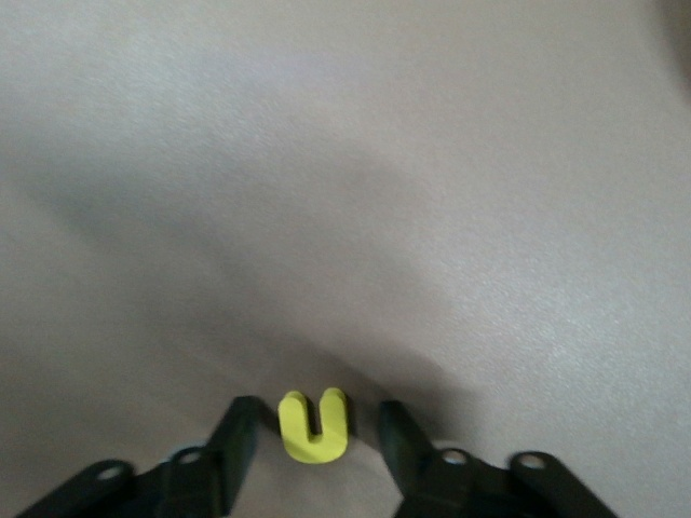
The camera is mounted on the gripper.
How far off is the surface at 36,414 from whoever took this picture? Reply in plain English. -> About 162 mm.
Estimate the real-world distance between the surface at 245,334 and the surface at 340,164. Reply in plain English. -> ~71 mm
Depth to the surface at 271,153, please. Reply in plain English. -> Roughly 150 mm from the viewpoint.
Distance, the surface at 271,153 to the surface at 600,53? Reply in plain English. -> Just about 118 mm.
